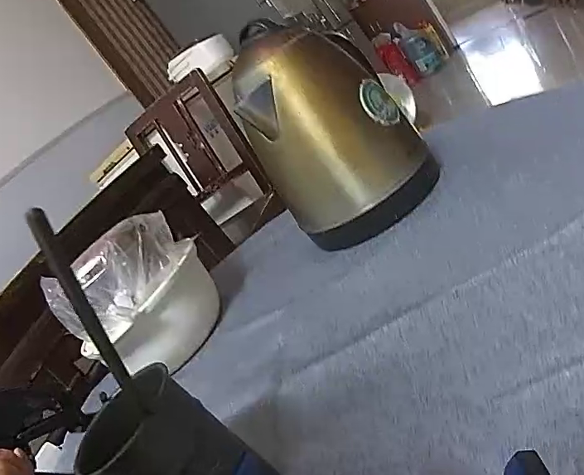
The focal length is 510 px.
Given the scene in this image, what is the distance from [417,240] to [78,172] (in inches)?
77.32

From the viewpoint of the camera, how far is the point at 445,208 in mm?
433

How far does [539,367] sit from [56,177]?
2.089 m

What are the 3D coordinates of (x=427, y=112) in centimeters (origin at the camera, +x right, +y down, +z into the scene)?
(77.5, -76.2, 290.5)

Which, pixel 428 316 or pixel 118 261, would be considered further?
pixel 118 261

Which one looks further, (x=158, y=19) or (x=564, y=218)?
(x=158, y=19)

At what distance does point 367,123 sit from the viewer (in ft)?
1.483

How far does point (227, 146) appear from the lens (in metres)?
1.679

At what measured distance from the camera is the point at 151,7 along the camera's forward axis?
283.9 cm

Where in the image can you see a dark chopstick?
[81, 302]

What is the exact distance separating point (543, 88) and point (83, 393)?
2.307 meters

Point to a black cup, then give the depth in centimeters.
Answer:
(159,449), 23.1 centimeters

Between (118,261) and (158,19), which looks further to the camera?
(158,19)

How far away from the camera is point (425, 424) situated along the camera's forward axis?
249 mm

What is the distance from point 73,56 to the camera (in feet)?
7.469

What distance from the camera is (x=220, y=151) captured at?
5.554 feet

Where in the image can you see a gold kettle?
(332, 135)

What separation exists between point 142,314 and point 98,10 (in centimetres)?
262.9

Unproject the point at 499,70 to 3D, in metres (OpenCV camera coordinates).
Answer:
(1.197, -1.049, 2.793)

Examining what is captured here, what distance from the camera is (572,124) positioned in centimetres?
41.0
